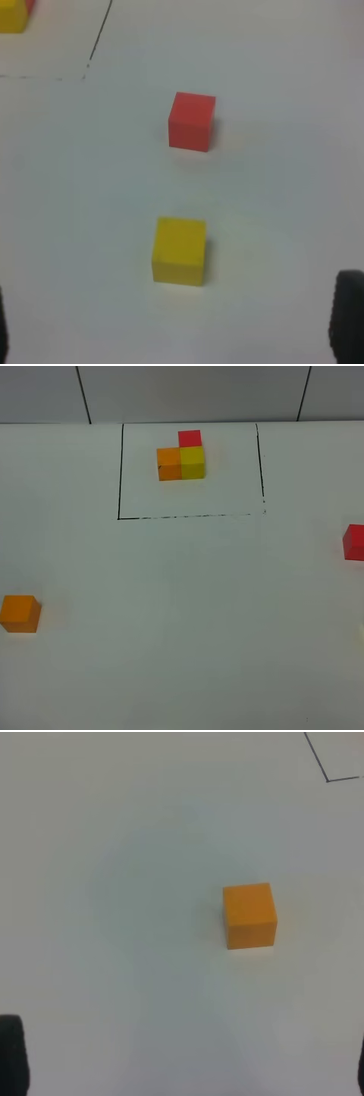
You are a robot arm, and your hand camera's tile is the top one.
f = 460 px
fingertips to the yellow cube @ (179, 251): 0.226 meters
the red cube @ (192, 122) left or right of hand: right
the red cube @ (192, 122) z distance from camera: 0.422 meters
